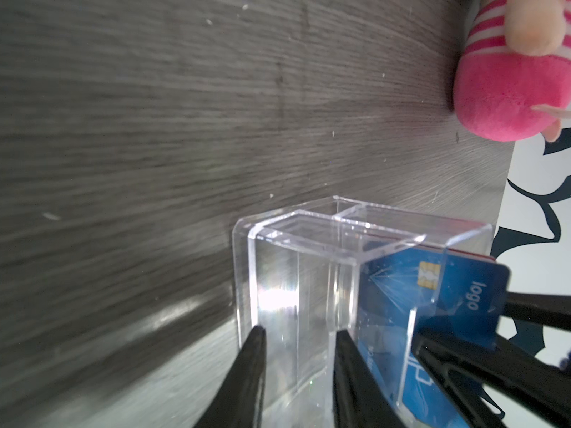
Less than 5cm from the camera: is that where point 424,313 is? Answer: no
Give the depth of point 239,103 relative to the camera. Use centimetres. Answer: ~8.5cm
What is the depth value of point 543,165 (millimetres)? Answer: ~434mm
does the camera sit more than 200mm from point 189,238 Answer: no
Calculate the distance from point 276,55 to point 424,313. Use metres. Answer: ~0.115m
